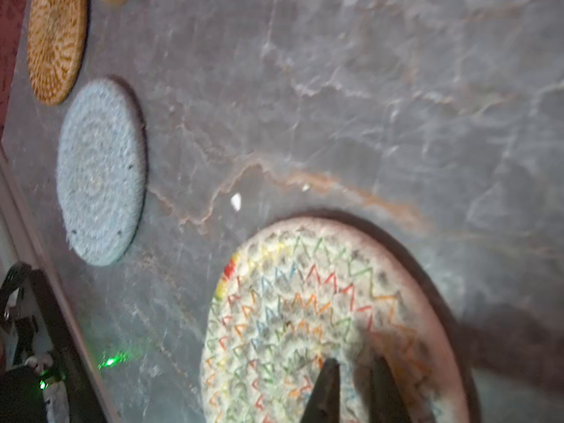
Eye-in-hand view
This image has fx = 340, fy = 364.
pixel <69, 359> behind the beige coaster @ <289, 310> (depth) = 14.1 centimetres
pixel <47, 311> behind pixel <119, 114> (depth) = 8.1 centimetres
pixel <83, 54> behind pixel <382, 386> (depth) = 17.8 centimetres
depth at pixel <214, 362> = 14.9 centimetres
